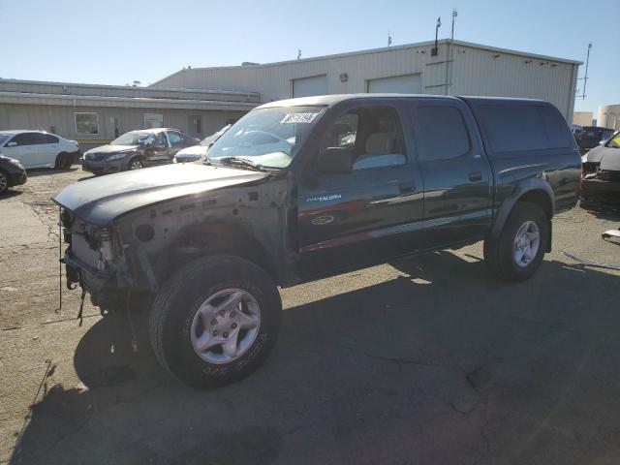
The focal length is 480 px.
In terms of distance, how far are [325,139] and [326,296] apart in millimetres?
1893

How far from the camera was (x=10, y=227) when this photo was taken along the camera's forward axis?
821cm

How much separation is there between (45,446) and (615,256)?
6892mm

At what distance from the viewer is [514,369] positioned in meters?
3.54

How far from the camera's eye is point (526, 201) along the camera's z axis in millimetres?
5488

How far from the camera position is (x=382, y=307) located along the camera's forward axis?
15.8 ft

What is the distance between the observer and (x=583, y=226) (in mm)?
8547

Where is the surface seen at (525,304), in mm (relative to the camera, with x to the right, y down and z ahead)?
(2178, 729, 4844)

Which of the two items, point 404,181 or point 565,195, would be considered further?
point 565,195

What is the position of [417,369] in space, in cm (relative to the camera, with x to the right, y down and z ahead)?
(80, 102, 357)

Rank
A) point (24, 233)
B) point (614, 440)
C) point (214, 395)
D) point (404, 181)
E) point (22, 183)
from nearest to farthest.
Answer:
point (614, 440), point (214, 395), point (404, 181), point (24, 233), point (22, 183)

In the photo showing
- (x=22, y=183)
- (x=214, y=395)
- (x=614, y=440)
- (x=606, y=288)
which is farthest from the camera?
(x=22, y=183)

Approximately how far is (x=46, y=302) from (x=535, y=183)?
17.4 ft

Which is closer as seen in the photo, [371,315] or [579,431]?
[579,431]

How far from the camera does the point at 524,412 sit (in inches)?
119

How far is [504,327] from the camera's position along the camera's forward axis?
14.1 feet

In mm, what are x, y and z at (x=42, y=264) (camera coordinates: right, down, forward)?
(-3375, 409, 6039)

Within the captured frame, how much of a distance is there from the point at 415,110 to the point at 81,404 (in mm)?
3605

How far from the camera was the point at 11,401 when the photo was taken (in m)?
3.15

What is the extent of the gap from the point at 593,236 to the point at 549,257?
5.49 feet

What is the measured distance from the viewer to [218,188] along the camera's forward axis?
3.25 meters

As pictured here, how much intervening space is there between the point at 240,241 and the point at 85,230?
109 centimetres

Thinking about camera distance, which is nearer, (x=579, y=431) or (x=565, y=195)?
(x=579, y=431)
